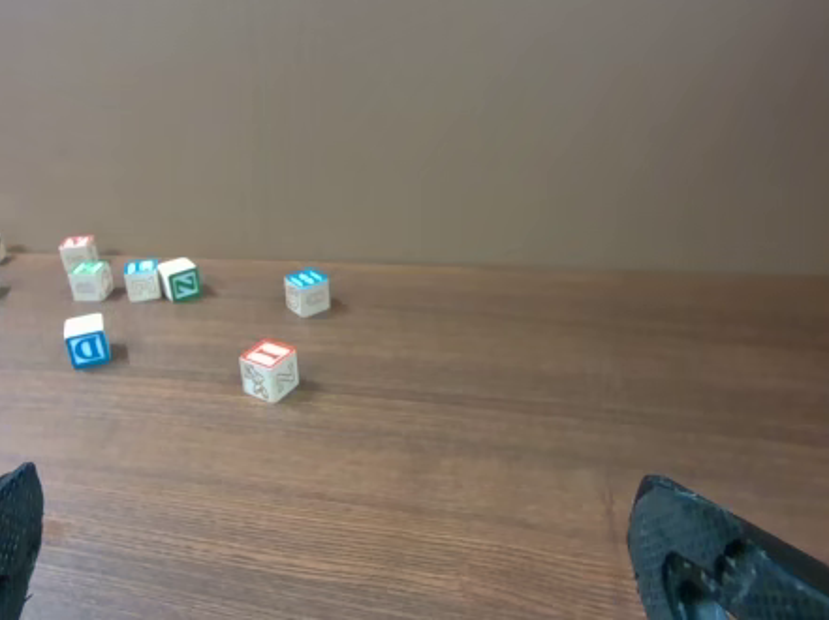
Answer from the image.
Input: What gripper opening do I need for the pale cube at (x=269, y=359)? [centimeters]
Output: About 4.0 centimeters.
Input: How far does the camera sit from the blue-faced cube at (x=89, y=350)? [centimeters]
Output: I'd estimate 48.3 centimeters.
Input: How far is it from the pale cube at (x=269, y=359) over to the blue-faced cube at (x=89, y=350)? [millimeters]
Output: approx 160 millimeters
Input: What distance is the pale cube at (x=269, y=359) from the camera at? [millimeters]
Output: Roughly 427 millimeters.
